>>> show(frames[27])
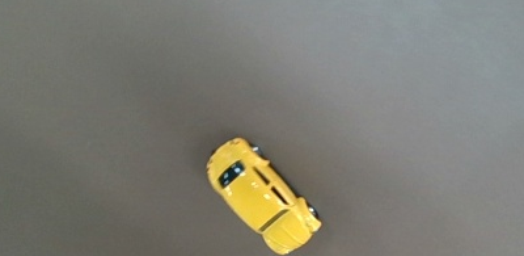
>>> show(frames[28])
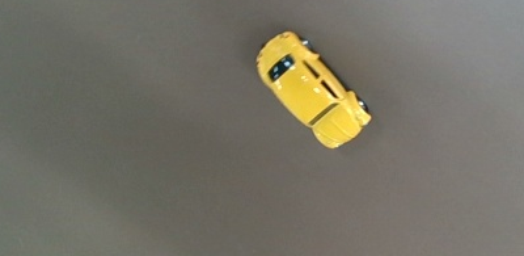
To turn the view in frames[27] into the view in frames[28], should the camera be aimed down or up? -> Down
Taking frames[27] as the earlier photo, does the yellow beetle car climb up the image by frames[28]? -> Yes
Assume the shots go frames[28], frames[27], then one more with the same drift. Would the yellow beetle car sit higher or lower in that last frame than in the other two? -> Lower
